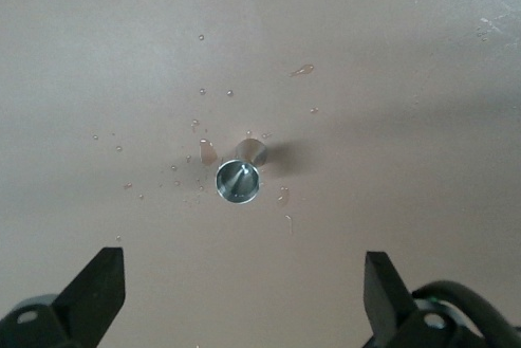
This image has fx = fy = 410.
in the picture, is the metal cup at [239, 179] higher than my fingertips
yes

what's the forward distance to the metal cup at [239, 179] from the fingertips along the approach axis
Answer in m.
0.273 m

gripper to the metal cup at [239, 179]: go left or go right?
left

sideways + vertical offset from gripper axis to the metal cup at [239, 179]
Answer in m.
0.024 m to the left and 0.029 m down

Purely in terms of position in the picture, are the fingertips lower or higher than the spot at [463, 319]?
higher

